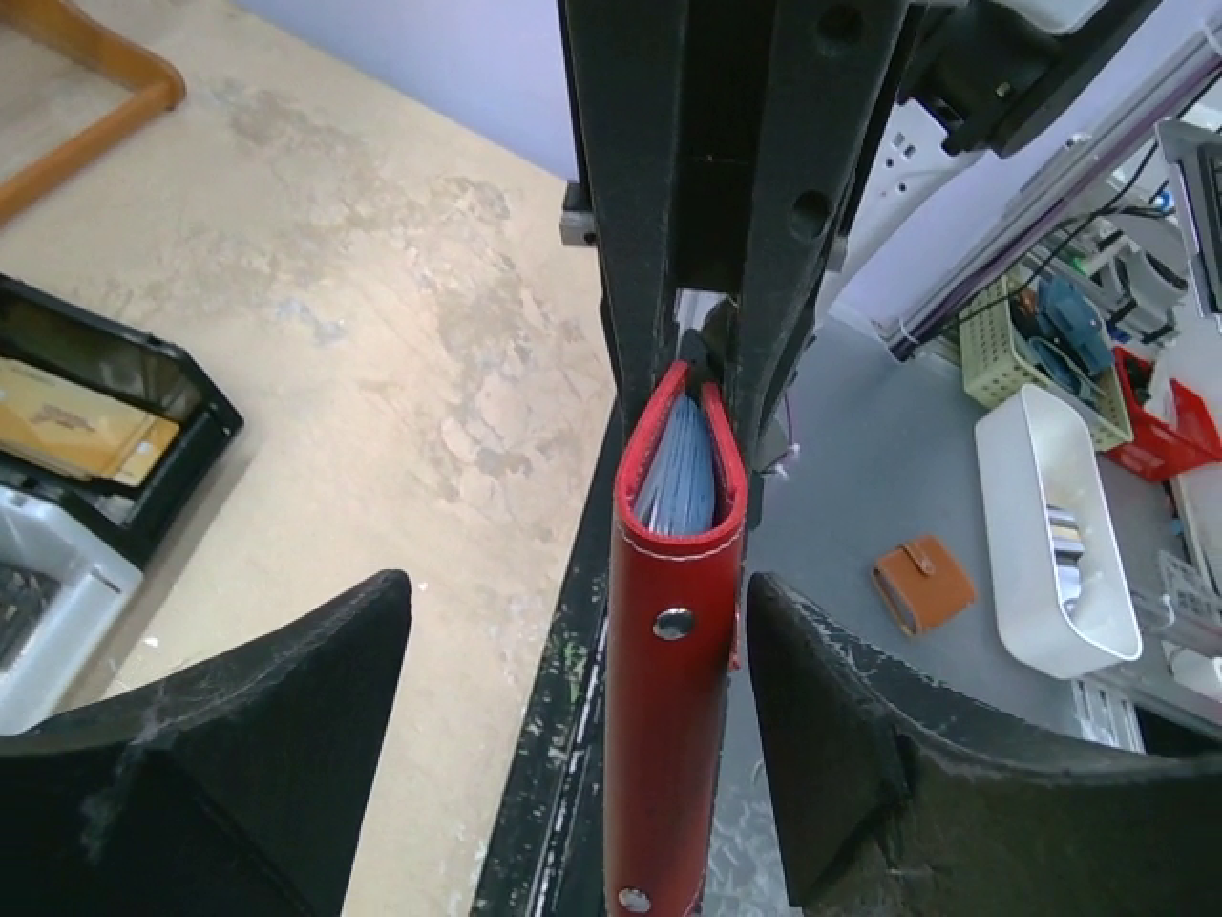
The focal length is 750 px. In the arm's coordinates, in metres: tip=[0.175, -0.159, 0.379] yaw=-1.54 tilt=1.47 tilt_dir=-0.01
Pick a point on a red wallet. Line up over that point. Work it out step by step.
Red wallet: pixel (673, 602)
Spot straight below the gripper: (579, 589)
Error right in the image ≈ 0.003 m
Error up in the image ≈ -0.017 m
Image right, in the arm's axes = (cos(yaw), sin(yaw)) = (cos(-1.54), sin(-1.54)) = (0.031, -1.000)
Image up, in the arm's axes = (-sin(yaw), cos(yaw)) = (1.000, 0.031)
Move = error right × image right + error up × image up = 0.003 × (0.031, -1.000) + (-0.017) × (1.000, 0.031) = (-0.017, -0.004) m
Goal = tip + move = (0.175, -0.159) + (-0.017, -0.004) = (0.158, -0.163) m
Distance to move = √((-0.017)² + (-0.004)²) = 0.017 m
Lined up before moving (within 0.02 m)? 0.017 < 0.02, so yes
